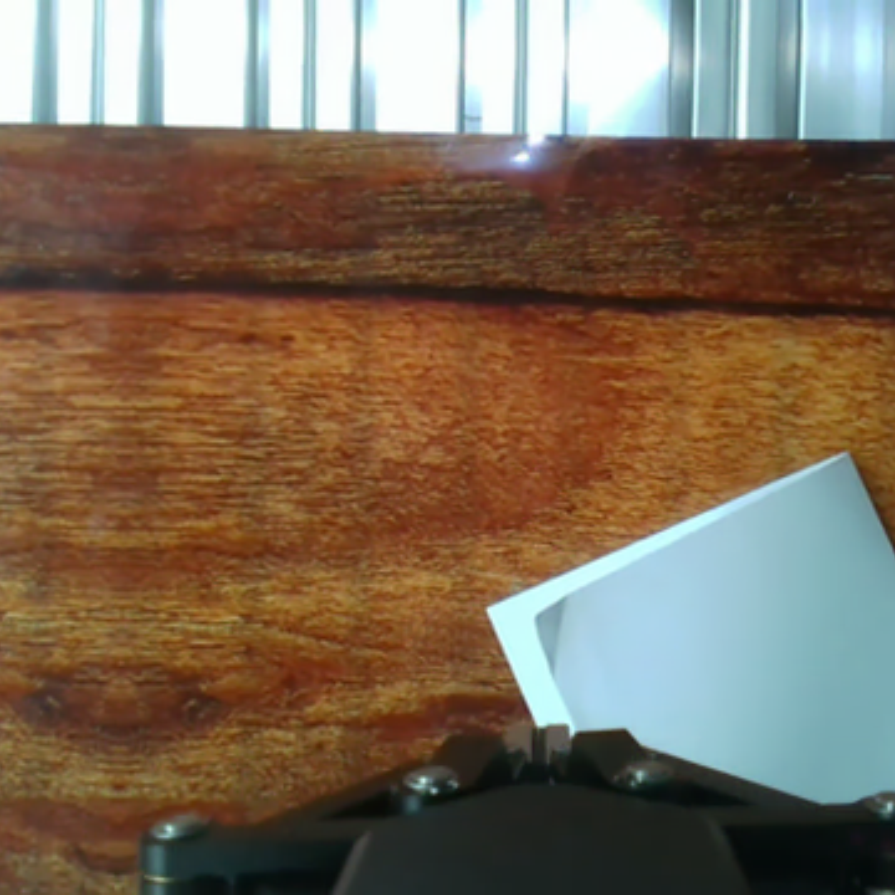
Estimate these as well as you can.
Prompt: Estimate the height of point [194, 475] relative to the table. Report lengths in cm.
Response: 0.0

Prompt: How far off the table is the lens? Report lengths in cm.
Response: 42.5

